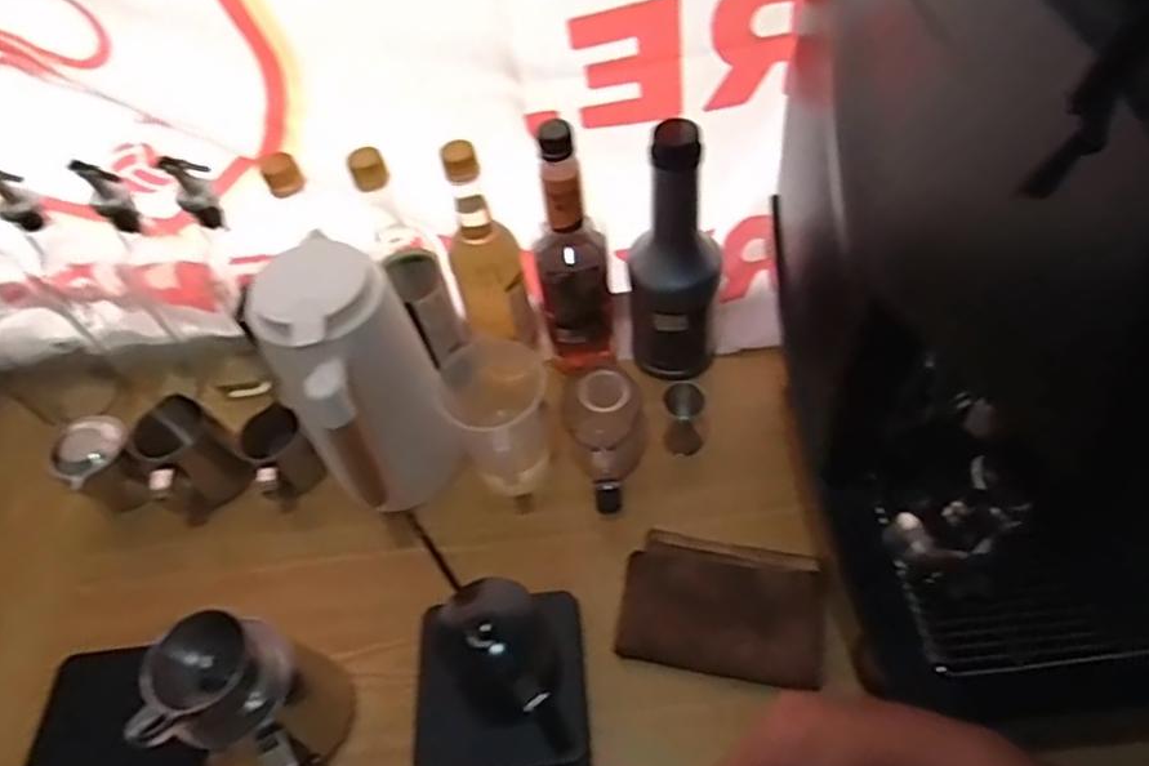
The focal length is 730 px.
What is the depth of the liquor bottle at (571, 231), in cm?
67.3
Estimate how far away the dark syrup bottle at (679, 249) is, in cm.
67.4
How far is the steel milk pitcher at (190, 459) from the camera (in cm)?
67.3
